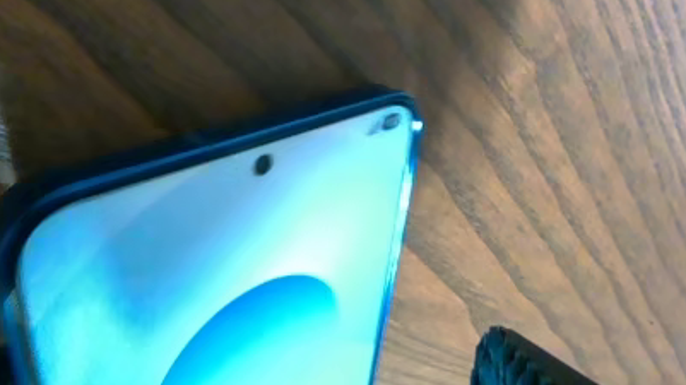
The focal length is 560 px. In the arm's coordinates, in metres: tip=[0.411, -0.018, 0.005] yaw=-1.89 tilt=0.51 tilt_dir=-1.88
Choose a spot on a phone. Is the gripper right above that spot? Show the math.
Phone: pixel (197, 255)
Where the gripper would land: (251, 344)
Error right in the picture ≈ -0.009 m
Error up in the picture ≈ 0.022 m
Picture right, in the arm's axes = (cos(yaw), sin(yaw)) = (cos(-1.89), sin(-1.89)) = (-0.314, -0.949)
Picture up, in the arm's axes = (-sin(yaw), cos(yaw)) = (0.949, -0.314)
Move = error right * picture right + error up * picture up = -0.009 * (-0.314, -0.949) + 0.022 * (0.949, -0.314) = (0.024, 0.002) m
Goal = tip + move = (0.411, -0.018) + (0.024, 0.002) = (0.435, -0.016) m
Distance to move = sqrt(0.024^2 + 0.002^2) = 0.024 m
Lined up (within 0.02 m)? 0.024 >= 0.02, so no
